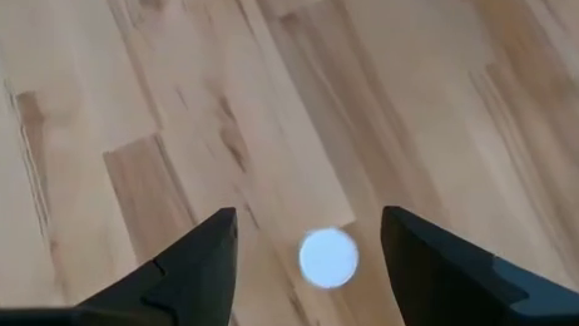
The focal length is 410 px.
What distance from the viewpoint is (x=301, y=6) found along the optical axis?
10.77 inches

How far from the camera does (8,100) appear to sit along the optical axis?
0.27 metres

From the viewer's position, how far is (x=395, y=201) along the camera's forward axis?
24.8cm

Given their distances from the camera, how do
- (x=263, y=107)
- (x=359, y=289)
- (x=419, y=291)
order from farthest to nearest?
(x=263, y=107) → (x=359, y=289) → (x=419, y=291)

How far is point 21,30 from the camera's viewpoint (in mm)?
274

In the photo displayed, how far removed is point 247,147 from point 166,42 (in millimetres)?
93

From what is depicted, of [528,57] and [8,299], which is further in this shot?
[528,57]

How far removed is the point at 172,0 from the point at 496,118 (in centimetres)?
22.8

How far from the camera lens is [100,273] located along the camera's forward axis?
0.24 metres

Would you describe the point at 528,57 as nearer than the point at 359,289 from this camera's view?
No

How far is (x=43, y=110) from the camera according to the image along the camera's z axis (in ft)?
0.86

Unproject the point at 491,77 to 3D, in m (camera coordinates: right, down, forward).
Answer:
(0.130, -0.055, 0.262)

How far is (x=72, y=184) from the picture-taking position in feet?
0.83

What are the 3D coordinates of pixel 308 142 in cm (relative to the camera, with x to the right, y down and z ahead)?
(1.2, -1.3, 25.6)

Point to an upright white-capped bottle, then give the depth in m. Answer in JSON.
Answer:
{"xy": [328, 256], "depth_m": 0.182}

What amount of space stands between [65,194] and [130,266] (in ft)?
0.21

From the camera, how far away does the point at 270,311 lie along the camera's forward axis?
0.24 meters

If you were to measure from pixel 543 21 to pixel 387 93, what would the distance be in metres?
0.12
